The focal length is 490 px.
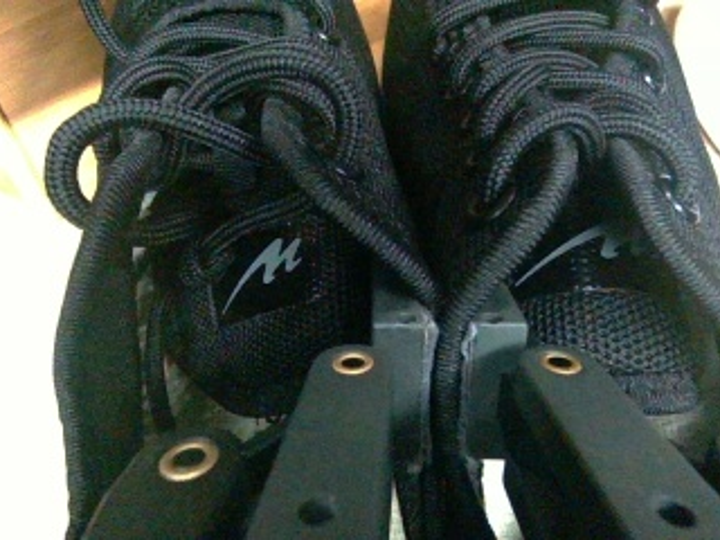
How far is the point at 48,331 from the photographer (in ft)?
0.69

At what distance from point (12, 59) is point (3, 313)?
0.12 m

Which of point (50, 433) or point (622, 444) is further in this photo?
point (50, 433)

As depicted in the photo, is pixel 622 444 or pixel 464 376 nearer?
pixel 622 444

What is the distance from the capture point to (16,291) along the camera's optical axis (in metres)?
0.21

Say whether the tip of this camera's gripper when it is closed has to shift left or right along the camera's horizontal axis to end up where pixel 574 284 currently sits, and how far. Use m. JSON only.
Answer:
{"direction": "right", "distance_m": 0.028}

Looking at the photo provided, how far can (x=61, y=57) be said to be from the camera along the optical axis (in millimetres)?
235

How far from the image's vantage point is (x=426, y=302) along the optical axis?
8.5cm

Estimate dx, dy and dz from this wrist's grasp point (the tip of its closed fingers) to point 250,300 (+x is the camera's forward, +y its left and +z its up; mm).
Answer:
(-11, 37, 1)

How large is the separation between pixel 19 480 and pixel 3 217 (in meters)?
0.11

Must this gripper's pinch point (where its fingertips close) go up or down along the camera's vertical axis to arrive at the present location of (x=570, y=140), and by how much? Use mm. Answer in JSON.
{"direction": "up", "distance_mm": 31}

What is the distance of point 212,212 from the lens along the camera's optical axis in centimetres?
10.2

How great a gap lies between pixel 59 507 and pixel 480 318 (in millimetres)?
195

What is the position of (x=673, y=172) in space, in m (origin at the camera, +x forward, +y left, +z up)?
(0.088, -0.059, 0.018)

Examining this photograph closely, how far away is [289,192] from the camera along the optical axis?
0.10 meters

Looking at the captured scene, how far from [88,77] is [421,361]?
0.751 ft

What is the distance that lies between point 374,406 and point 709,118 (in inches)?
9.40

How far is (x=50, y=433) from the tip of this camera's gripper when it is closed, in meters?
0.17

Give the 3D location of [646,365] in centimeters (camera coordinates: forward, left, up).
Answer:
(8.6, -5.2, -1.7)

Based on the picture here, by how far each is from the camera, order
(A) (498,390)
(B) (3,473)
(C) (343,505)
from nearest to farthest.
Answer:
1. (C) (343,505)
2. (A) (498,390)
3. (B) (3,473)

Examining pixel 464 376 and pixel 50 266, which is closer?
pixel 464 376

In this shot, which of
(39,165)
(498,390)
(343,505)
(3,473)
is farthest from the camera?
(39,165)

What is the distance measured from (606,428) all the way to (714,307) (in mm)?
39

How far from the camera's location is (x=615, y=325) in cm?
9.0

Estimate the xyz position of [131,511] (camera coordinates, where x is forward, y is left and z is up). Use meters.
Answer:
(0.052, 0.024, -0.026)

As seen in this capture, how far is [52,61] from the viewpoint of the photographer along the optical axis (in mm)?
234

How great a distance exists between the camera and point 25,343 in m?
0.21
